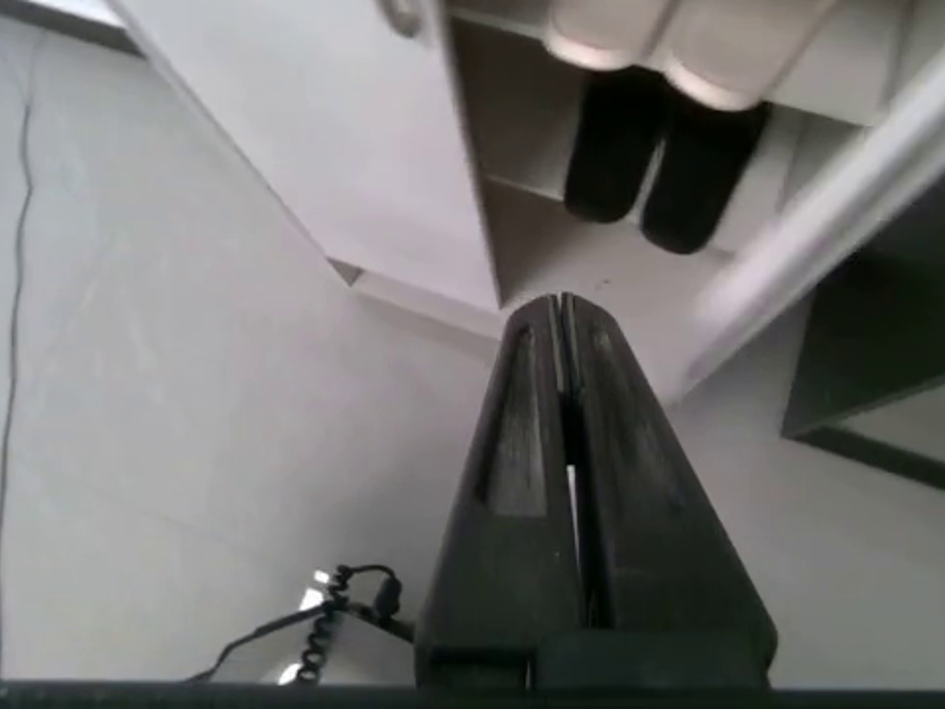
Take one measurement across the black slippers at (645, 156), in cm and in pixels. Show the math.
Real span ≈ 18.8 cm
Edge pixels: (578, 136), (735, 183)
Apparent span = √((735 − 578)² + (183 − 136)²) = 164 px
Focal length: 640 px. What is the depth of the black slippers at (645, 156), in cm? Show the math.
Distance from the camera = focal length × real span / apparent span = 640 × 18.8 / 164 = 73.4 cm
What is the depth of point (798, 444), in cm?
106.9
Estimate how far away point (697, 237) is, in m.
0.734
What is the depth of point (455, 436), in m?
1.098
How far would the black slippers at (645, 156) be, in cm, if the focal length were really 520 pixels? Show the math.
Distance from the camera = focal length × real span / apparent span = 520 × 18.8 / 164 = 59.6 cm
